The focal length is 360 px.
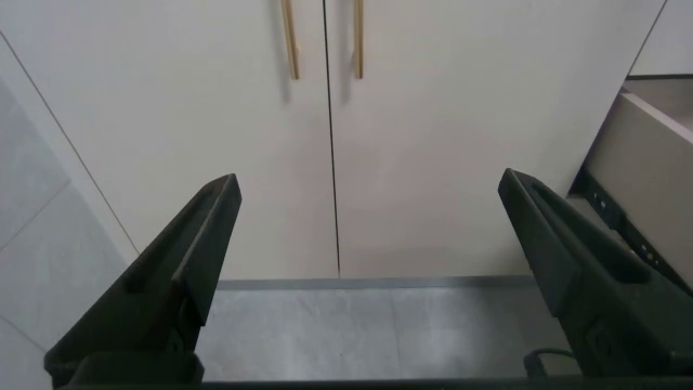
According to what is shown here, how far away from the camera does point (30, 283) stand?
475 millimetres

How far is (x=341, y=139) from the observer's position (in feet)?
1.628

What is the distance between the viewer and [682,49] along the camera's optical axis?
0.423 m

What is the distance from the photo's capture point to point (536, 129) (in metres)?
0.491

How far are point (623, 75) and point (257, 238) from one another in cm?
58.6

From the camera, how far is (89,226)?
57.8cm

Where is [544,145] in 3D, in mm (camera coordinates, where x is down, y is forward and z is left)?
(-76, 509, -290)

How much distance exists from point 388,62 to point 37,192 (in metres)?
0.506

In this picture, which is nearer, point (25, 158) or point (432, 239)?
point (25, 158)

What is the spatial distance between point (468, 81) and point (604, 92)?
7.28 inches

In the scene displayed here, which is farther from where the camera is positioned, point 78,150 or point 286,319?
point 286,319

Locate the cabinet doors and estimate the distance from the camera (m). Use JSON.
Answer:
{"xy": [433, 119], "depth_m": 0.478}

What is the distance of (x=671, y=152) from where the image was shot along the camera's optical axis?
44.1 cm

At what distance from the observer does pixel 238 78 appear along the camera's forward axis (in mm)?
439

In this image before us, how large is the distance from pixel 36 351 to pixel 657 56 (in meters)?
0.896

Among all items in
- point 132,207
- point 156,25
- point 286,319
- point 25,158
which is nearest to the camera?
point 156,25

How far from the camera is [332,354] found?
69.6cm

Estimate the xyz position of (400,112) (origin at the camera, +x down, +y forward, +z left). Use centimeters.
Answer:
(-11.5, 47.0, -7.4)
